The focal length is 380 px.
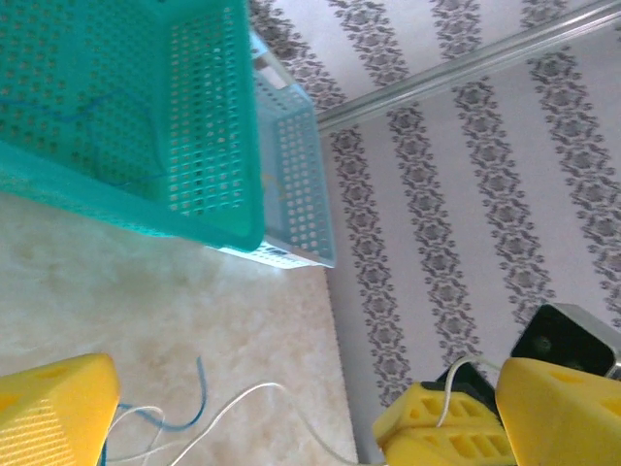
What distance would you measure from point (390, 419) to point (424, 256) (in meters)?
0.606

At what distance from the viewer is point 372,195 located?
0.805 m

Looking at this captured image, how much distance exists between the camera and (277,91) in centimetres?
60.5

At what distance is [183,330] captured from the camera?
377 millimetres

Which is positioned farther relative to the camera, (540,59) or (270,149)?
(540,59)

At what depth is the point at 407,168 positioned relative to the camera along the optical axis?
2.555 feet

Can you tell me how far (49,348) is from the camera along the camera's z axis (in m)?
0.262

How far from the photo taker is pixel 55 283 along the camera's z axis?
0.904ft

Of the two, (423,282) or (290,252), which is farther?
(423,282)

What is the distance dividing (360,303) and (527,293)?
30.2cm

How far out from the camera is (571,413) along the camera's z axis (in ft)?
0.230

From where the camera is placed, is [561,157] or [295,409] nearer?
[295,409]

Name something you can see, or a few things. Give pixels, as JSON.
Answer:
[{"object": "white cable", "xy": [240, 396]}]

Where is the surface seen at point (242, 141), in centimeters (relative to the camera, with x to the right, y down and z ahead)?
(-6.1, -9.4, 37.8)

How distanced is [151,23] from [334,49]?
12.88 inches

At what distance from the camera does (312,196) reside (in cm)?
60.2

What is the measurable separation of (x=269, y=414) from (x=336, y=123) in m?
0.609

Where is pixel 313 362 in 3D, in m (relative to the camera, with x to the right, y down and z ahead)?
(0.016, 0.201, 0.608)
